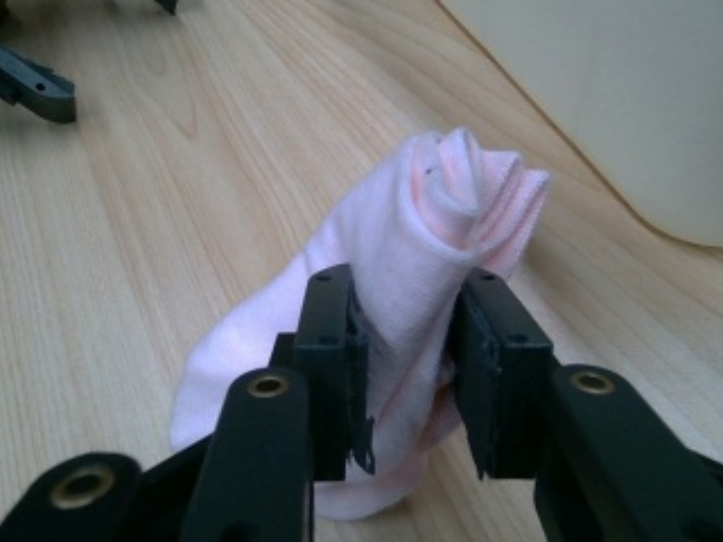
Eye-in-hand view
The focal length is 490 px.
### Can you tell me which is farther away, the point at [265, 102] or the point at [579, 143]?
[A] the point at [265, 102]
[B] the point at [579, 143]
[A] the point at [265, 102]

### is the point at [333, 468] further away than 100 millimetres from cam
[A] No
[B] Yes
[A] No

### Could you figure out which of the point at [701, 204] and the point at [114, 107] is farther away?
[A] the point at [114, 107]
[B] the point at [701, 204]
[A] the point at [114, 107]

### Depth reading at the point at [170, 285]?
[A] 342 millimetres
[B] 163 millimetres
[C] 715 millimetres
[B] 163 millimetres

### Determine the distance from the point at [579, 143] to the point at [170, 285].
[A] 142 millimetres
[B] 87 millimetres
[A] 142 millimetres

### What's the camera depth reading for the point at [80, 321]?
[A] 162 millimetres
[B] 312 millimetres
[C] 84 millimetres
[A] 162 millimetres

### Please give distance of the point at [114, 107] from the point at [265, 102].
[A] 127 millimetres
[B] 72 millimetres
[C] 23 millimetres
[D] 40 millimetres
[B] 72 millimetres

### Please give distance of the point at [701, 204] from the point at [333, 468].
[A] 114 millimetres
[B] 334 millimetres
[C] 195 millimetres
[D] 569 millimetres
[A] 114 millimetres

